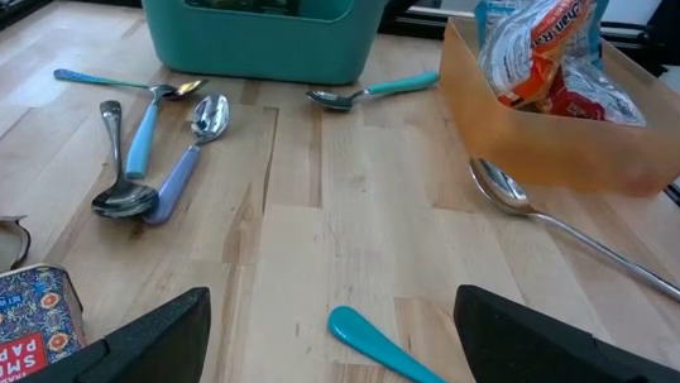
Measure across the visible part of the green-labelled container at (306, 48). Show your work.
Actual size ≈ 23.7 cm
Opposite edges: (153, 42), (370, 42)
Apparent size = 370 - 153 = 217 px
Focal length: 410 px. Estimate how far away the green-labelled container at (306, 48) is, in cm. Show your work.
Depth = focal length * actual size / apparent size = 410 * 23.7 / 217 = 44.8 cm
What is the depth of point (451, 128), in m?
0.43
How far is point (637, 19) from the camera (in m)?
0.68
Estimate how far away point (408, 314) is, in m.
0.25
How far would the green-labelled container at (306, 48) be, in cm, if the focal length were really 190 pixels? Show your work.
Depth = focal length * actual size / apparent size = 190 * 23.7 / 217 = 20.8 cm
